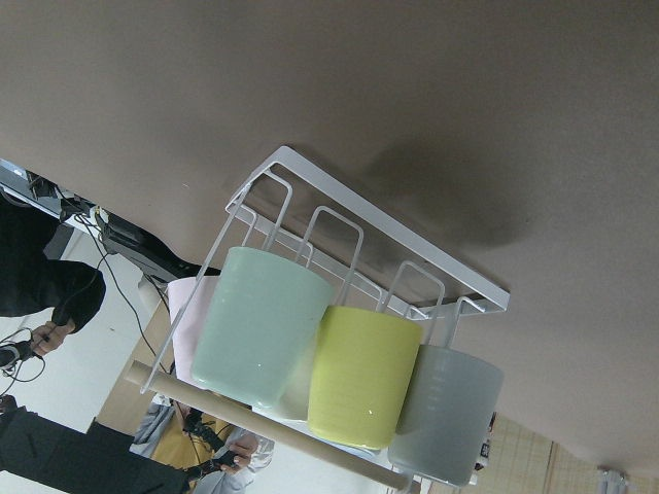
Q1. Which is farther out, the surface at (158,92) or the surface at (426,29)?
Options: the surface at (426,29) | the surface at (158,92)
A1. the surface at (158,92)

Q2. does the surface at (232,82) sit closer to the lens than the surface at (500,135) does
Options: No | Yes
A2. No

